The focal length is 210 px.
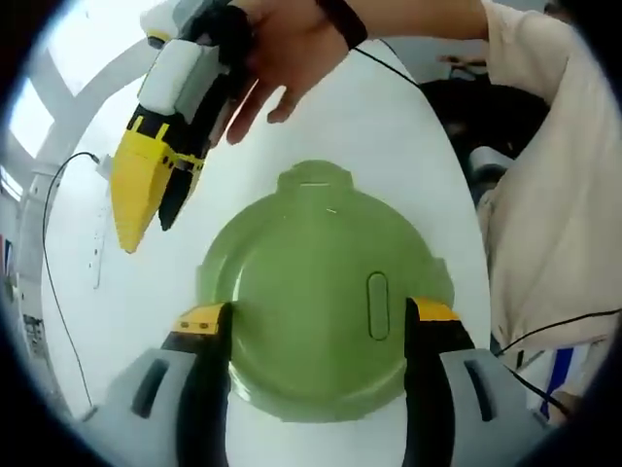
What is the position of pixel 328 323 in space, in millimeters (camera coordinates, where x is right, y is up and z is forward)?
(6, -60, 112)

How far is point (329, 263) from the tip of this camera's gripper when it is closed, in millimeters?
28

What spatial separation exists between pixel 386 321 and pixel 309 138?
0.226 metres

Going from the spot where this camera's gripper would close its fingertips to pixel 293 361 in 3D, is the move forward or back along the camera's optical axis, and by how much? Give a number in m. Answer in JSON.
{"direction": "back", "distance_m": 0.021}

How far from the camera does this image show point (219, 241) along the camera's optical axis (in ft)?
0.412

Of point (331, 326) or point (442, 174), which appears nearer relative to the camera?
point (331, 326)

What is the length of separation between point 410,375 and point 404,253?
0.255 ft

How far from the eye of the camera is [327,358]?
0.341 ft

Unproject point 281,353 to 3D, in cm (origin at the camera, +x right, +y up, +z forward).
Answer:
(-2.2, -7.9, 10.4)

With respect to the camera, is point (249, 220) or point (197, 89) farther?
point (249, 220)

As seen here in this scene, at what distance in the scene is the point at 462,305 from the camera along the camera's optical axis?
176 millimetres

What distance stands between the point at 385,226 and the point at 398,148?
165 millimetres

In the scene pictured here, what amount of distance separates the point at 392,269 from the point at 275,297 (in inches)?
2.94

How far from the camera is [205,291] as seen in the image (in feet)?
0.378

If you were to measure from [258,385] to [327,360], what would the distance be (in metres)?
0.048

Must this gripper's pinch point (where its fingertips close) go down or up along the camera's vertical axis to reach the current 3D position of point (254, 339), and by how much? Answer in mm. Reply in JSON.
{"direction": "down", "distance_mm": 21}

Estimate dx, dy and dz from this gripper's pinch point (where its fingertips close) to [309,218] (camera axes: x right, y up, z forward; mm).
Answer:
(-3, 53, 9)

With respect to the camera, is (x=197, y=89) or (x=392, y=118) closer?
(x=197, y=89)

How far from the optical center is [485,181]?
408 millimetres

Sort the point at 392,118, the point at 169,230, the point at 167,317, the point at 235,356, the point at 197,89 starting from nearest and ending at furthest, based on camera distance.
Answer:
the point at 197,89
the point at 235,356
the point at 167,317
the point at 169,230
the point at 392,118

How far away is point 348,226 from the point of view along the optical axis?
0.132 m

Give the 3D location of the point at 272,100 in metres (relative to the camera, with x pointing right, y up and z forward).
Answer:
(-0.073, 0.195, 0.283)

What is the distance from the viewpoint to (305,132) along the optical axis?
25.5 cm

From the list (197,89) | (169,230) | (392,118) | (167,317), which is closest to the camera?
(197,89)

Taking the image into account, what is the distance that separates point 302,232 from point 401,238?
6.6 cm

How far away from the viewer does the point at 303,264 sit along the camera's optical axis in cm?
12.4

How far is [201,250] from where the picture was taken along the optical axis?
0.656 ft
